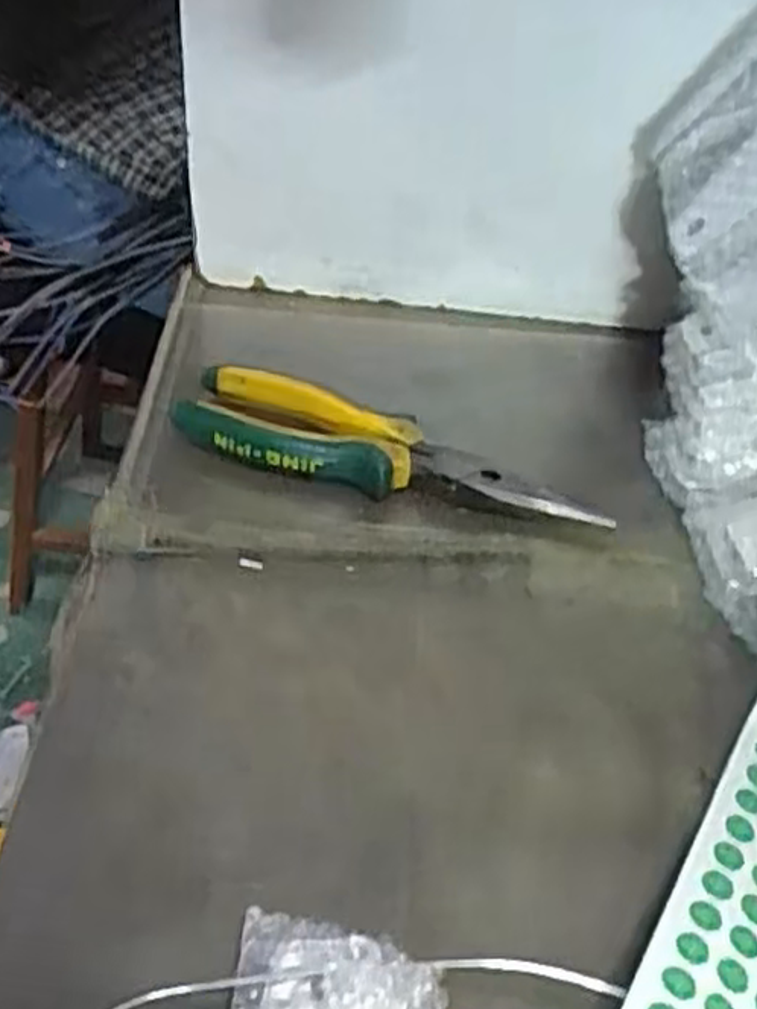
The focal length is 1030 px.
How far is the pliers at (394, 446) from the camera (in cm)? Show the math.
Opposite edges: (179, 402), (617, 527)
True span across the line of sight ~ 20.6 cm
Span in pixels = sqrt((617 - 179)**2 + (527 - 402)**2) = 455 px
Distance from the camera = focal length * true span / span in pixels = 1030 * 20.6 / 455 = 46.6 cm
